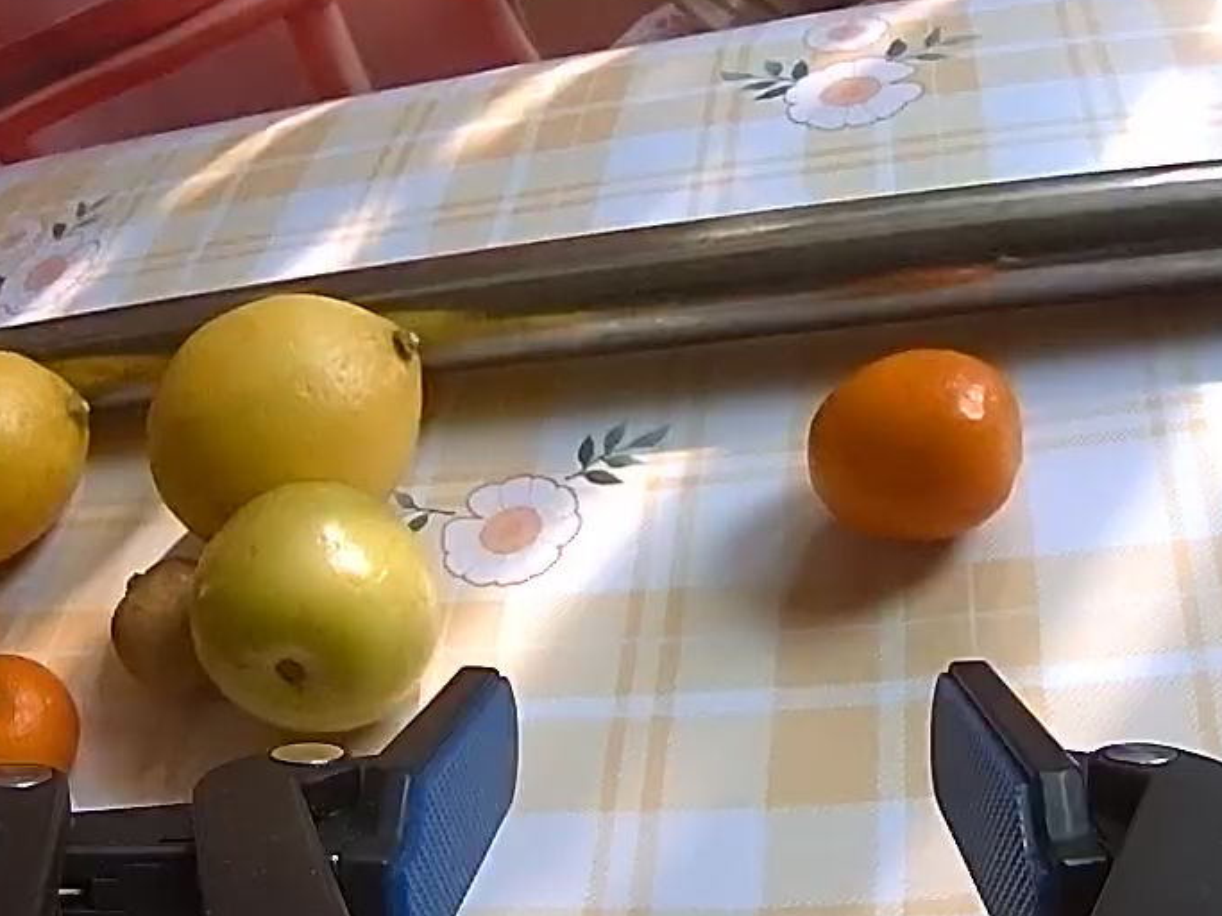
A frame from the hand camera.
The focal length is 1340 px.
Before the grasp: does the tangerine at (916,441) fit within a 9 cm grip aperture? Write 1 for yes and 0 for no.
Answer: 1
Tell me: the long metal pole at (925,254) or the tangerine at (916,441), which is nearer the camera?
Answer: the tangerine
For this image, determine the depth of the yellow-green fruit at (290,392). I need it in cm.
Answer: 25.8 cm
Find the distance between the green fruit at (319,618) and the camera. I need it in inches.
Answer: 8.9 in
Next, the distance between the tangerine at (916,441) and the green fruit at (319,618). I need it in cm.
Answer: 11.1 cm
